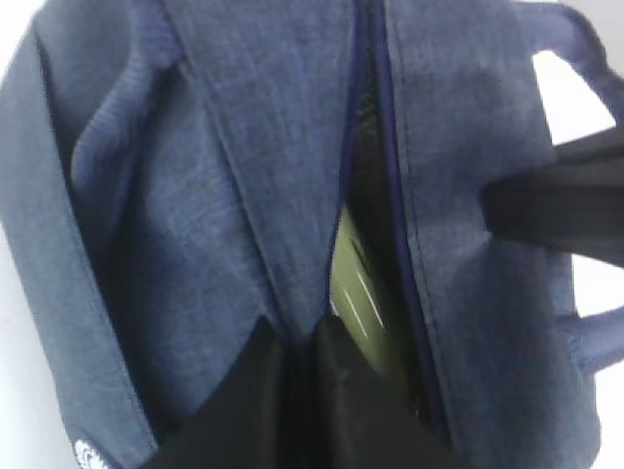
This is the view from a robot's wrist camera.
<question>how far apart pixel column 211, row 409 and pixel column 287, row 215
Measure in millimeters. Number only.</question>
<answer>38</answer>
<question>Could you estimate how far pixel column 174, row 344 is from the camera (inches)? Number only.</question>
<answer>5.0</answer>
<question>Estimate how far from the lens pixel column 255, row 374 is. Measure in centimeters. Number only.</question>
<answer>9.2</answer>
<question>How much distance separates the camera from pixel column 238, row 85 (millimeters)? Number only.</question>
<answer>104</answer>
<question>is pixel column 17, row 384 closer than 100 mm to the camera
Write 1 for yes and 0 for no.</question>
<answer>0</answer>
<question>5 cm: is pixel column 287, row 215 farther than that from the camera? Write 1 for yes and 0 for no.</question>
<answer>1</answer>
